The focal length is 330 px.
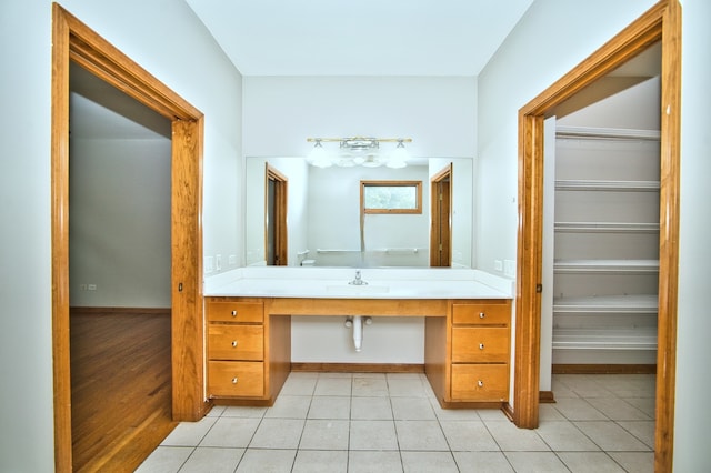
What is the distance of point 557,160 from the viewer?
110 inches

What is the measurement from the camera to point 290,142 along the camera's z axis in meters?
2.85

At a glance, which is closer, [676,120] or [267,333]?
[676,120]

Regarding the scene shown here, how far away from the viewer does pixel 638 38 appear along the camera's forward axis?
4.16ft

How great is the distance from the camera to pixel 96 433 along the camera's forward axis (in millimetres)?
1970

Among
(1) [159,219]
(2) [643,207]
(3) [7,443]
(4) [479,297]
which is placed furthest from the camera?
(1) [159,219]

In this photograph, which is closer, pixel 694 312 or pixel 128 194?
pixel 694 312

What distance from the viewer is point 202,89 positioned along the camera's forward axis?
7.15 ft

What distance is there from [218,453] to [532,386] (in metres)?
1.90

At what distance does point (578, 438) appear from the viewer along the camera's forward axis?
200 centimetres

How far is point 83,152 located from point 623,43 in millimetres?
6183

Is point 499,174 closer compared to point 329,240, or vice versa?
point 499,174

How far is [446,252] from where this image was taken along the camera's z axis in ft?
9.38

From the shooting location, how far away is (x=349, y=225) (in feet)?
9.69

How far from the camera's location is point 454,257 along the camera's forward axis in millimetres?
2842

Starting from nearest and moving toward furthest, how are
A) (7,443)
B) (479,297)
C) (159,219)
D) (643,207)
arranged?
(7,443) → (479,297) → (643,207) → (159,219)

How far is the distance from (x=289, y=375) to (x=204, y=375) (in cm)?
79

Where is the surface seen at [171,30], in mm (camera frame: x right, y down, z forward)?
(-1020, -1143, 1831)

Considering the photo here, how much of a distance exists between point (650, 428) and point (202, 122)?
137 inches

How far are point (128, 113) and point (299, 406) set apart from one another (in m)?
3.09

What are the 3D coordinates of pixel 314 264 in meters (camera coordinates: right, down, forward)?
(-0.36, 0.25, 2.92)

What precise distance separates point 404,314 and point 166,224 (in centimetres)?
412

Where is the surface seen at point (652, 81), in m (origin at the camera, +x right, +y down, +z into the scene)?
(2.60, -1.36, 2.89)
